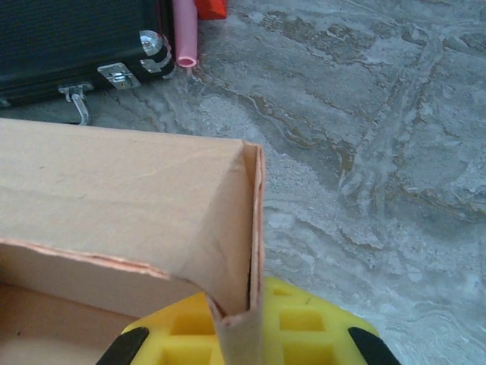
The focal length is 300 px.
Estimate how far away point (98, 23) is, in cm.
27.1
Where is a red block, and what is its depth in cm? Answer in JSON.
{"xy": [218, 11], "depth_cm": 31.9}
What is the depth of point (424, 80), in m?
0.291
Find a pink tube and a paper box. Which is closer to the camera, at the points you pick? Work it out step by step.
Pink tube: pixel (183, 55), depth ≈ 30.5 cm
Paper box: pixel (124, 222), depth ≈ 6.3 cm
Compare the depths: 6.3 < 30.5
Answer: paper box
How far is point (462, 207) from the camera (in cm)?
26.5
